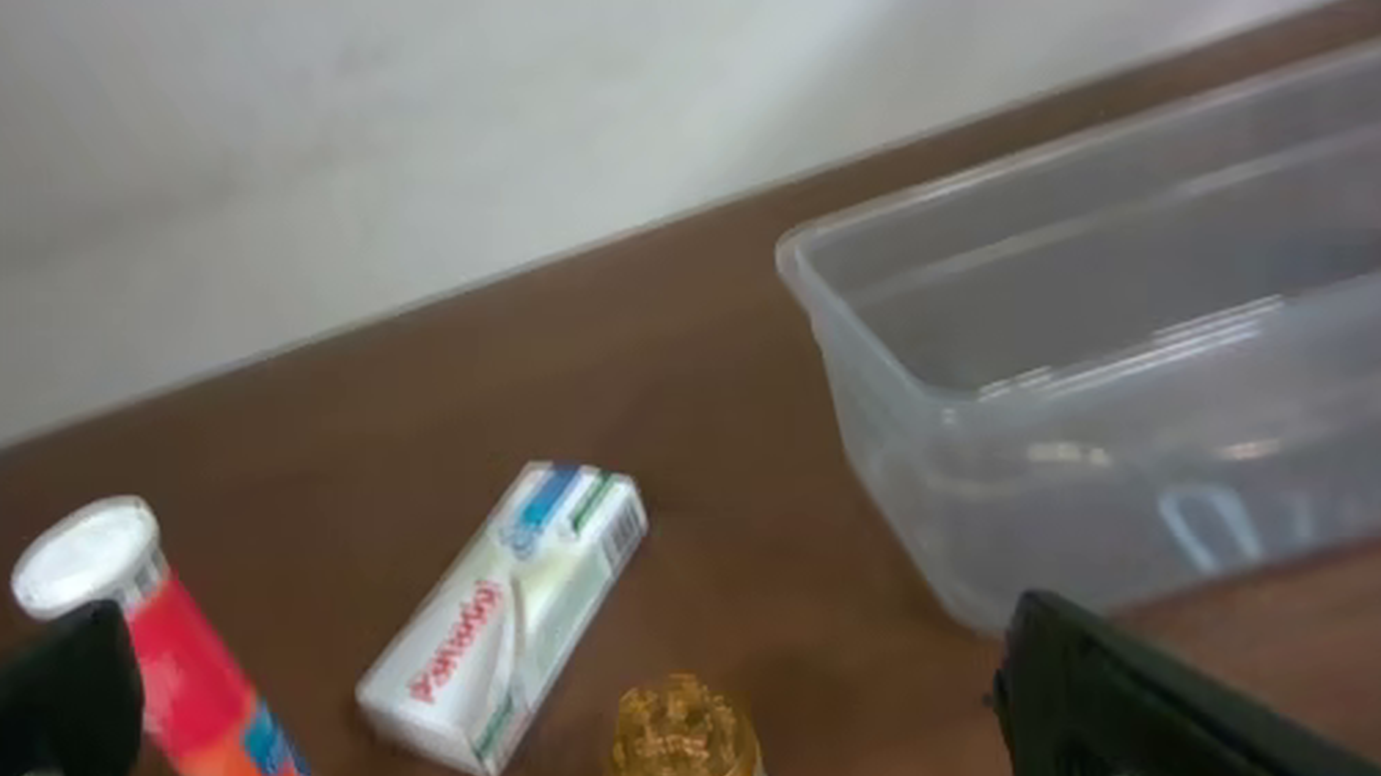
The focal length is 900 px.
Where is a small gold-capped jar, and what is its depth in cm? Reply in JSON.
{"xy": [680, 763], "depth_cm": 21.1}
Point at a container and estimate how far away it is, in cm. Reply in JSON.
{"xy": [1134, 317], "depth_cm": 36.1}
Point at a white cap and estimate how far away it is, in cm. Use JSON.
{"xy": [83, 562], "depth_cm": 18.8}
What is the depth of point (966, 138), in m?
0.60
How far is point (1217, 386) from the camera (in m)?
0.23
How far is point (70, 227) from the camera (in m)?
0.57
